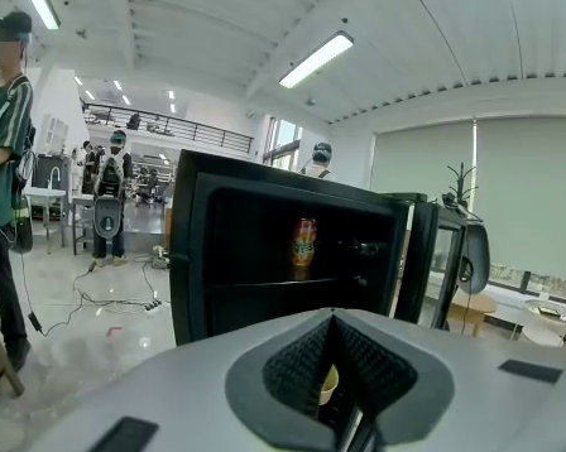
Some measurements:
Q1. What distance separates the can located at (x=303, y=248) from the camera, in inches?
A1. 16 in

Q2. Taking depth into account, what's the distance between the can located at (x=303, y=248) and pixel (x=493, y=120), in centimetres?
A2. 302 cm

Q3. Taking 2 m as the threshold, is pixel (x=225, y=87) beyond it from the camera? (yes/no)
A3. yes

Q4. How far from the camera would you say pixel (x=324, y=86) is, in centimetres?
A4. 242 cm

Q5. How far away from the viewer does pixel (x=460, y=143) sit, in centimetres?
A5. 171 cm

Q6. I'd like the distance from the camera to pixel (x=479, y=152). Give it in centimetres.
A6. 150 cm

